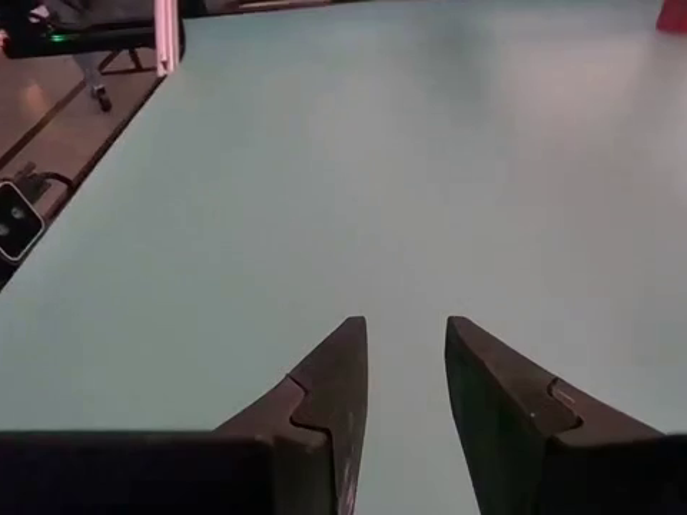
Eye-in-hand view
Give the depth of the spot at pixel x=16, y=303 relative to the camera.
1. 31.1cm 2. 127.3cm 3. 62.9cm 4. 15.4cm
1
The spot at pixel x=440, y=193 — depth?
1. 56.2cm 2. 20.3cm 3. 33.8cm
3
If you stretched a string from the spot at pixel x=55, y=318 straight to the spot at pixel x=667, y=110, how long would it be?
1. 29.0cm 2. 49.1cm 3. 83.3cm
2
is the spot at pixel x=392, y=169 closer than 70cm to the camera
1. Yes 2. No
1
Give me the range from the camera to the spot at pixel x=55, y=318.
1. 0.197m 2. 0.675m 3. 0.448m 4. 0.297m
4
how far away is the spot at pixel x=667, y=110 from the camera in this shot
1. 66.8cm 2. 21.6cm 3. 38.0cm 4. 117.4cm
3
